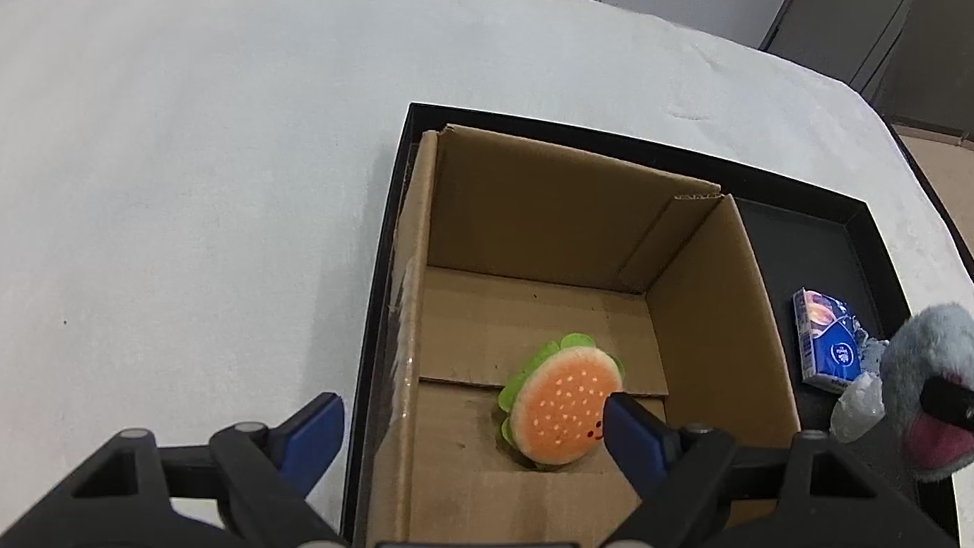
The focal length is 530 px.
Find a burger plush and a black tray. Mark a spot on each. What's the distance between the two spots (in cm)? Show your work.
Burger plush: at (564, 406), depth ~ 22.1 cm
Black tray: at (811, 247), depth ~ 37.4 cm
Difference across the image ~ 25.3 cm
Depth difference = 37.4 - 22.1 = 15.3 cm
Distance = sqrt(difference across the image**2 + depth difference**2) = sqrt(25.3**2 + 15.3**2) = 29.6 cm
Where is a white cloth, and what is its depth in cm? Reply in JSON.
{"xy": [165, 172], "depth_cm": 31.0}
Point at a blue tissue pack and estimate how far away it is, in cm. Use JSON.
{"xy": [829, 342], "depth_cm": 29.4}
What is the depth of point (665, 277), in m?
0.281
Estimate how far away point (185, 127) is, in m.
0.338
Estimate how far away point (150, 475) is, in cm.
7.4
